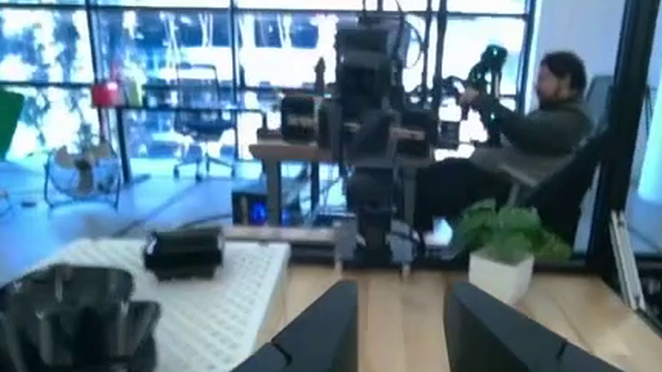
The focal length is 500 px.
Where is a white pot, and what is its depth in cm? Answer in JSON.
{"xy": [498, 277], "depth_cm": 66.7}
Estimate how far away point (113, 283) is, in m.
0.350
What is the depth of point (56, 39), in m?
4.385
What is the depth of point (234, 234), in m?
0.952
